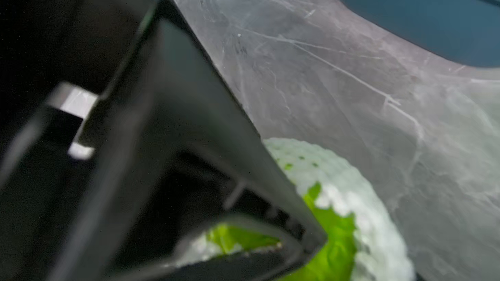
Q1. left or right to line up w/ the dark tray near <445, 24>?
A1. right

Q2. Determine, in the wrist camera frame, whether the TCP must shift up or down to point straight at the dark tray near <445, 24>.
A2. up

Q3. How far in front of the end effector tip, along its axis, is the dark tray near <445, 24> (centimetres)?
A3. 7.3

